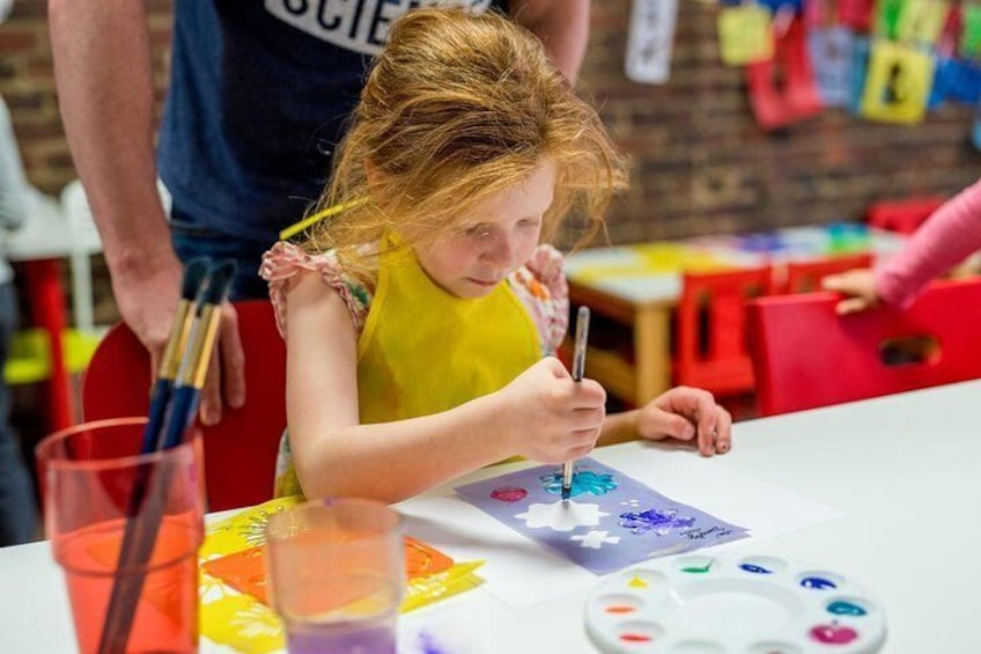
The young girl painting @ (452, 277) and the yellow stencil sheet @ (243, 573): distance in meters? 0.36
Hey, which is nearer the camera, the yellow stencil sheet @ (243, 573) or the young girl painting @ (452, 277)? yellow stencil sheet
